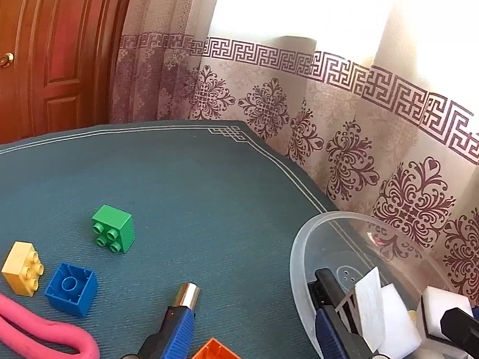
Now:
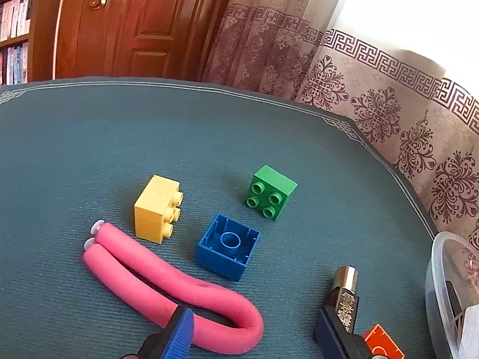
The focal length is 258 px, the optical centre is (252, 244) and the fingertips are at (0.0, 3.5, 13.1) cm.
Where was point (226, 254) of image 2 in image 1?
[64, 297]
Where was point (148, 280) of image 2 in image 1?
[19, 327]
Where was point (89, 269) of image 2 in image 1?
out of view
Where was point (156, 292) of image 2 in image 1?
[24, 335]
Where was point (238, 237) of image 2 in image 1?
[75, 280]
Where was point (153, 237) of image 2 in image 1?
[25, 292]
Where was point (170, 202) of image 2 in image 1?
[25, 261]
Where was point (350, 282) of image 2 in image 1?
[189, 298]
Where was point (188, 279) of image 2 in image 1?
[42, 321]
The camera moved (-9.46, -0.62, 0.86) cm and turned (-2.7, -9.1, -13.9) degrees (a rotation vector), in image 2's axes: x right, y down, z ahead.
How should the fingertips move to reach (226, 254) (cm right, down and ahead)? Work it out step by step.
Same point in image 1: (64, 297)
Lens distortion: too large to triangulate
Estimated depth ≈ 15.7 cm
Right of the camera = (x - centre x) * depth / focal length = (226 - 252) * 15.7 / 258 = -1.6 cm
Down from the camera = (y - centre y) * depth / focal length = (254 - 244) * 15.7 / 258 = 0.6 cm
From the fingertips = (right, down, depth) - fingertips = (-1.6, 0.6, 15.7) - (0.0, 3.5, 13.1) = (-1.6, -2.9, 2.6) cm
Is that point where the fingertips would close? no
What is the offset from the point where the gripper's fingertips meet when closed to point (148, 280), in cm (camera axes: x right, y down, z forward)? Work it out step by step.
Same point in image 1: (19, 327)
Lens distortion: too large to triangulate
Estimated depth ≈ 14.0 cm
Right of the camera ≈ -6.0 cm
Down from the camera ≈ 2.1 cm
From the fingertips = (right, down, depth) - fingertips = (-6.0, 2.1, 14.0) - (0.0, 3.5, 13.1) = (-6.0, -1.4, 0.9) cm
Is that point where the fingertips would close? no
